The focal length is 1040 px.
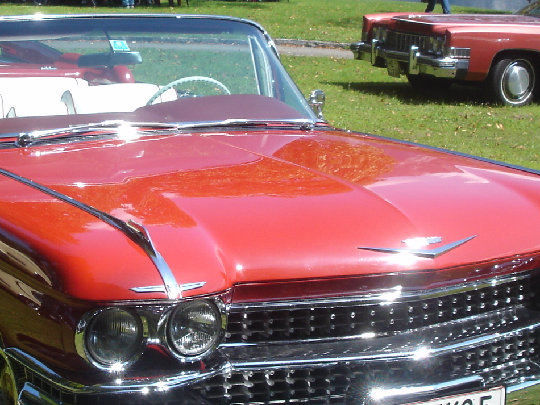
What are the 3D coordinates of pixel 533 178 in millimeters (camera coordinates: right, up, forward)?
(902, 83, 3628)

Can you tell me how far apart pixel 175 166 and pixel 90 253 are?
2.88 ft

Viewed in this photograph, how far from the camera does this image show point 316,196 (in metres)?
3.13

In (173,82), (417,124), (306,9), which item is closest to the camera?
(173,82)

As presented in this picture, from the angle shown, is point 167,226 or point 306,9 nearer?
point 167,226

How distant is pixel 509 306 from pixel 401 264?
1.84ft

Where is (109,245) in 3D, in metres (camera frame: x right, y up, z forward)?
(-0.41, -0.11, 2.60)

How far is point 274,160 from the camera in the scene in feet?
11.8

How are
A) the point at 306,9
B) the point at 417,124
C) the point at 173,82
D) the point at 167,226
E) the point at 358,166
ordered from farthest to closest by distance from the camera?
the point at 306,9 → the point at 417,124 → the point at 173,82 → the point at 358,166 → the point at 167,226

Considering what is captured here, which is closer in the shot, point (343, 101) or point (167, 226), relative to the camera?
point (167, 226)

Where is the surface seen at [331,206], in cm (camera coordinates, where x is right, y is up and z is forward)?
(18, -1, 305)

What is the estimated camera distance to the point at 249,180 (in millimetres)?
3256

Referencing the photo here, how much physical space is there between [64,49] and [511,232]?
6.75 ft

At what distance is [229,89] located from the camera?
14.5ft

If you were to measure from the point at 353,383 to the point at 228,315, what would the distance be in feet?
1.33

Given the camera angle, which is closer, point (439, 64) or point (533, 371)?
point (533, 371)

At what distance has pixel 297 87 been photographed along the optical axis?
173 inches

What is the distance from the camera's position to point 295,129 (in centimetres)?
423

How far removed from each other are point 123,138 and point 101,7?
19089mm

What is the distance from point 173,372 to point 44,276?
409 millimetres

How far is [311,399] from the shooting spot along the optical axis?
2.82 meters

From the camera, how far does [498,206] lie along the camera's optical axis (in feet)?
10.7

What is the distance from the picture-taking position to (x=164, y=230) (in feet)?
8.95
